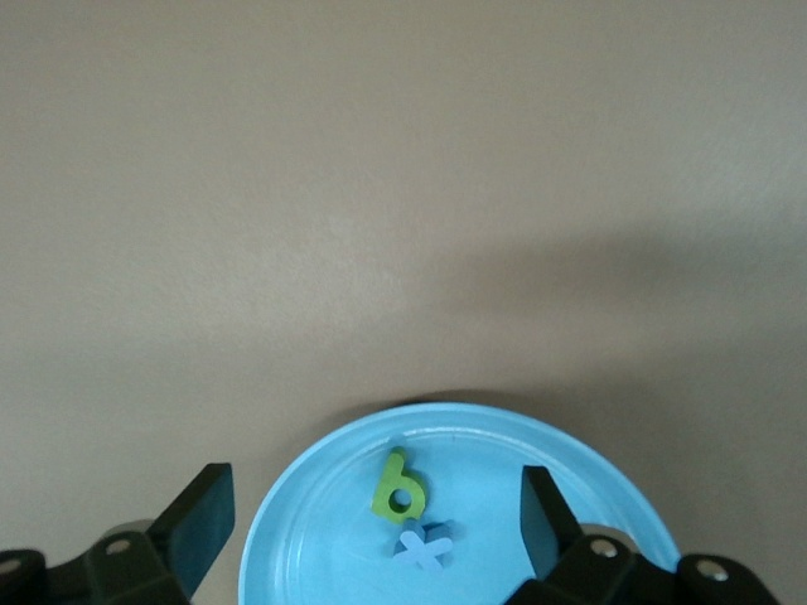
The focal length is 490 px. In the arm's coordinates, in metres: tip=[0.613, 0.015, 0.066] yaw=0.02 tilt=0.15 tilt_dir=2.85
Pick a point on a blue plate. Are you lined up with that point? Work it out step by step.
Blue plate: pixel (303, 541)
Spot straight below the gripper: (405, 436)
Offset right in the picture ≈ -0.052 m
Offset up in the picture ≈ -0.054 m
Picture right, in the arm's axes = (cos(yaw), sin(yaw)) = (cos(0.02), sin(0.02)) = (1.000, 0.020)
Picture up, in the arm's axes = (-sin(yaw), cos(yaw)) = (-0.020, 1.000)
Move = offset right × picture right + offset up × picture up = -0.052 × (1.000, 0.020) + (-0.054) × (-0.020, 1.000) = (-0.051, -0.055) m
Goal = tip + move = (0.613, 0.015) + (-0.051, -0.055) = (0.562, -0.040) m
Distance to move = √((-0.051)² + (-0.055)²) = 0.075 m
Lined up (within 0.02 m)? 0.075 ≥ 0.02, so no
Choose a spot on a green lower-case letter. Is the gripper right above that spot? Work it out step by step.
Green lower-case letter: pixel (399, 485)
Spot straight below the gripper: (405, 436)
Offset right in the picture ≈ -0.003 m
Offset up in the picture ≈ -0.023 m
Picture right, in the arm's axes = (cos(yaw), sin(yaw)) = (cos(0.02), sin(0.02)) = (1.000, 0.020)
Picture up, in the arm's axes = (-sin(yaw), cos(yaw)) = (-0.020, 1.000)
Move = offset right × picture right + offset up × picture up = -0.003 × (1.000, 0.020) + (-0.023) × (-0.020, 1.000) = (-0.003, -0.023) m
Goal = tip + move = (0.613, 0.015) + (-0.003, -0.023) = (0.610, -0.008) m
Distance to move = √((-0.003)² + (-0.023)²) = 0.023 m
Lined up (within 0.02 m)? 0.023 ≥ 0.02, so no
